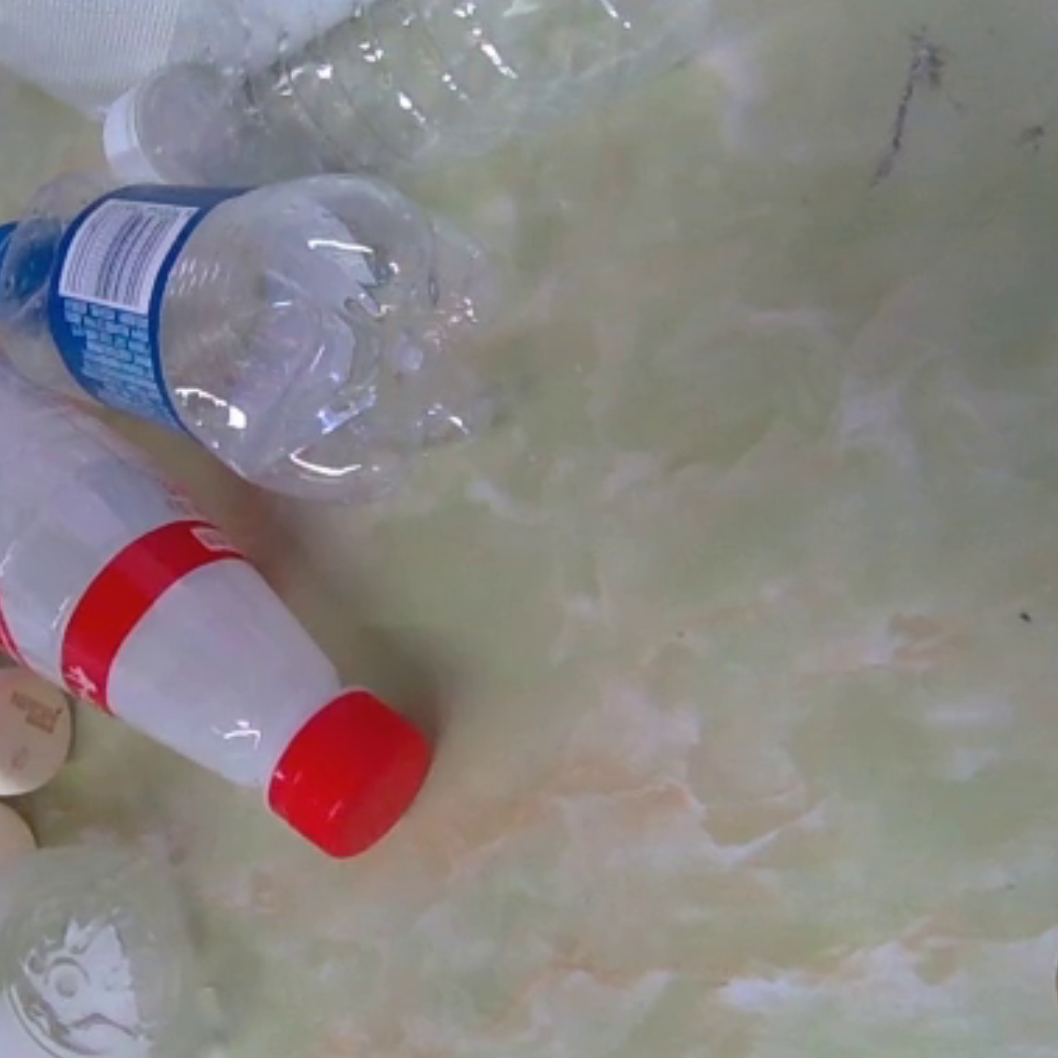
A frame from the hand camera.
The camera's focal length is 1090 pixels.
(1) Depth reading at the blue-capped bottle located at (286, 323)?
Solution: around 20.1 cm
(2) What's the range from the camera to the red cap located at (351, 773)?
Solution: around 21.0 cm
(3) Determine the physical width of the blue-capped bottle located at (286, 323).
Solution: around 5.4 cm
